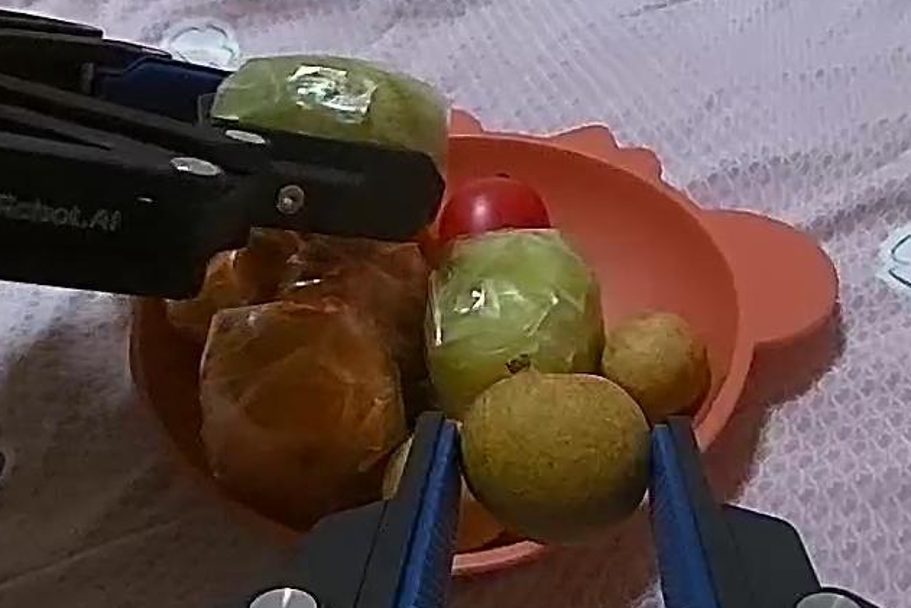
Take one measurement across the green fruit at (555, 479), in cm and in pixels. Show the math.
True size ≈ 2.3 cm
Edge pixels: (555, 375), (555, 542)
Size in the image = 542 - 375 = 167 px
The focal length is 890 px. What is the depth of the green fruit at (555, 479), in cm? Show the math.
Depth = focal length × true size / size in the image = 890 × 2.3 / 167 = 12.3 cm
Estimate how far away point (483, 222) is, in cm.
22.5
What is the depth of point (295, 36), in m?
0.313
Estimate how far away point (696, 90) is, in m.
0.268
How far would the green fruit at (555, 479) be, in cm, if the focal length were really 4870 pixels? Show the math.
Depth = focal length × true size / size in the image = 4870 × 2.3 / 167 = 67.1 cm
